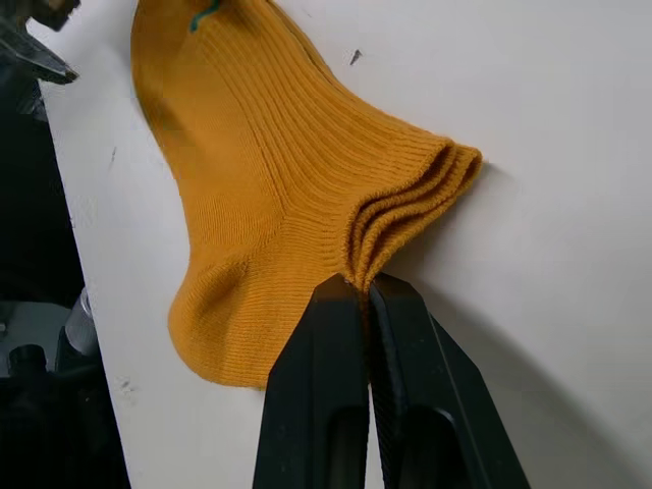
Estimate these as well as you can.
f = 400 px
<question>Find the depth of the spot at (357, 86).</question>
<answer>138 millimetres</answer>
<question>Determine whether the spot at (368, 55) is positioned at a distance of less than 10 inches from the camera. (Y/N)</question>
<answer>Y</answer>
